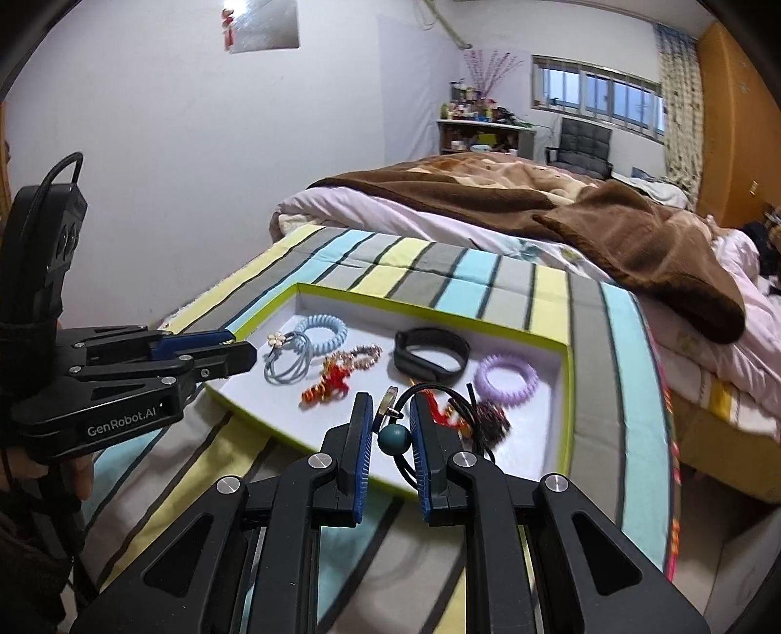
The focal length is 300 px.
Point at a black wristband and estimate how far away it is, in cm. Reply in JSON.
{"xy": [419, 368], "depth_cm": 23.1}
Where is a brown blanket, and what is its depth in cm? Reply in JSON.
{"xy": [627, 234], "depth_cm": 45.7}
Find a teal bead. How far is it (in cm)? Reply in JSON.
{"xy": [394, 439], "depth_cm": 10.6}
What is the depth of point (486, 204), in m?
0.69
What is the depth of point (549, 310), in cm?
30.6
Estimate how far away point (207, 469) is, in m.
0.18
